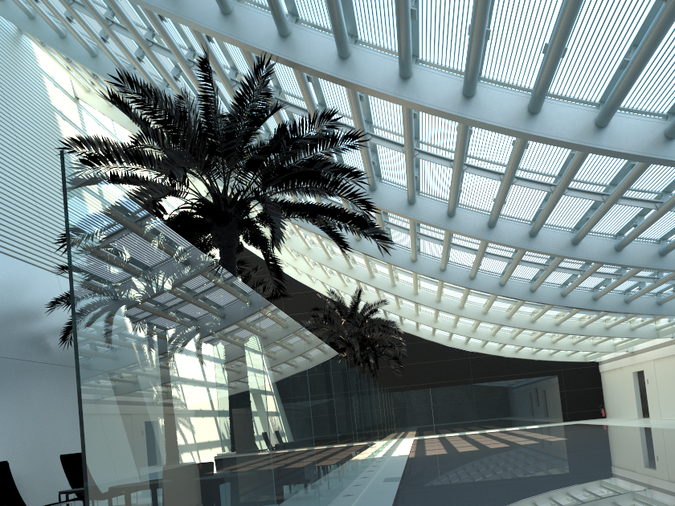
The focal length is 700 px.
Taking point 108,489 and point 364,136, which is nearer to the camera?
point 108,489

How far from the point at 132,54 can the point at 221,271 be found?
11630 mm

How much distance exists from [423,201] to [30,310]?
30.4 feet

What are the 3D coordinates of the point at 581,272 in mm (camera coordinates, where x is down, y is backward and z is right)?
(526, -18824, 6550)

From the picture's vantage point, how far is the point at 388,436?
30.0 meters

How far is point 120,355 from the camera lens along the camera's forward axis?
3.72 metres

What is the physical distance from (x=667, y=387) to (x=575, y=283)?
1226cm

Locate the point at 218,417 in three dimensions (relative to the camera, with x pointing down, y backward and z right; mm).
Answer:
(1256, -5291, -922)

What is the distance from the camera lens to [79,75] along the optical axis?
74.7 feet

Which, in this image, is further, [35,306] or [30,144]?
[30,144]

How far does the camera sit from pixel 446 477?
1314 cm

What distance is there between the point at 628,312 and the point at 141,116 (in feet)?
52.9

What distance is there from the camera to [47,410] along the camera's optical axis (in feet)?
49.0

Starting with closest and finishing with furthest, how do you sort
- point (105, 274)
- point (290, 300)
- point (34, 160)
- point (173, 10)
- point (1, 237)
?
point (105, 274)
point (173, 10)
point (1, 237)
point (34, 160)
point (290, 300)

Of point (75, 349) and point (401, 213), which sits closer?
point (75, 349)

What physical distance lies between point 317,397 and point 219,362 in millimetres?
5214

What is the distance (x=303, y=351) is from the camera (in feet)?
32.1

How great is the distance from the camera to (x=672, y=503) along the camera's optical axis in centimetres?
737

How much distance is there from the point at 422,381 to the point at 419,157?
1099 inches

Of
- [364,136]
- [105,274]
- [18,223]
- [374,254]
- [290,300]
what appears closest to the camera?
[105,274]

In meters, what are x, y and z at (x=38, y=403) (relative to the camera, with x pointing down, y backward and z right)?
(3.18, -14.69, -6.34)

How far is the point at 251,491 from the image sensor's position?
19.4 feet

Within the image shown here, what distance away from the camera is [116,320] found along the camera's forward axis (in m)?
3.76
